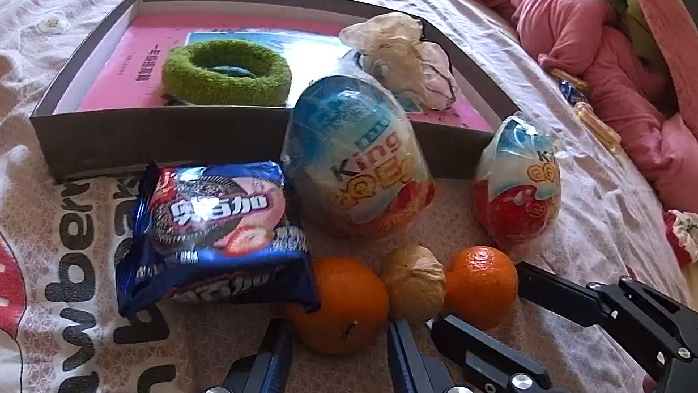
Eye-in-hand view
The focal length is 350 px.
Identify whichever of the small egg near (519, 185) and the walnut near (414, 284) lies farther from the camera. The small egg
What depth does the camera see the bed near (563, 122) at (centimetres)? 36.4 centimetres
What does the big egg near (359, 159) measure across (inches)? 2.0 inches
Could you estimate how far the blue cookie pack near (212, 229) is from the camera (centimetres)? 10.3 centimetres
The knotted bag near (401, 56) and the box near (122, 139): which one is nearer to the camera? The box
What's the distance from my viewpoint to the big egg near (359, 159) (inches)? 4.5 inches
